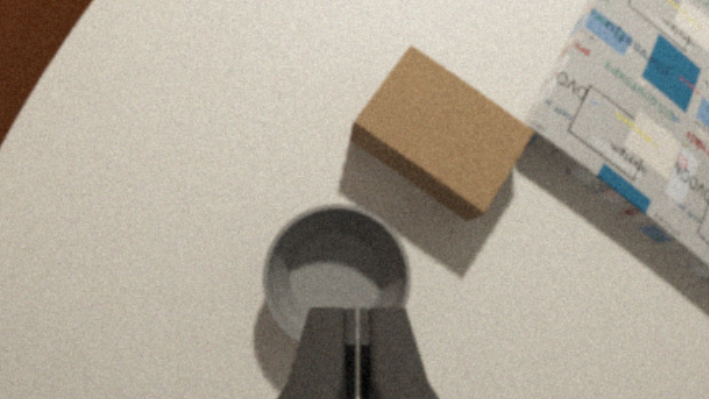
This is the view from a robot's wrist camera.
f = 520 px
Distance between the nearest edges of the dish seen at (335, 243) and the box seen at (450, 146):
2.9 centimetres
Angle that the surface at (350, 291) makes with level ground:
0°
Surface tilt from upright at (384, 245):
20°
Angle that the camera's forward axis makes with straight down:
9°
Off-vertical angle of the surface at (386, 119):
90°
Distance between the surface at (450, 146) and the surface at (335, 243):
7.2 centimetres
